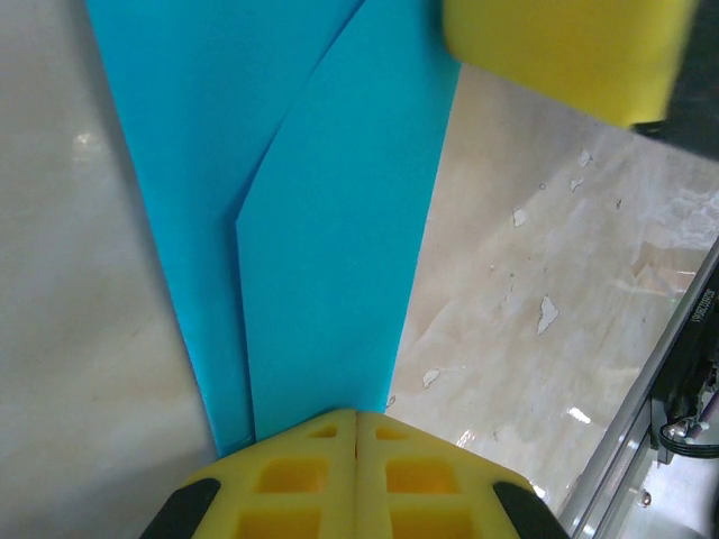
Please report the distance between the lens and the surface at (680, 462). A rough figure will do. 364mm
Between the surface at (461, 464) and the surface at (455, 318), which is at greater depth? the surface at (455, 318)
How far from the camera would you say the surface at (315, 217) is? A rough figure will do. 78mm
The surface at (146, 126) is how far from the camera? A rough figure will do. 58mm
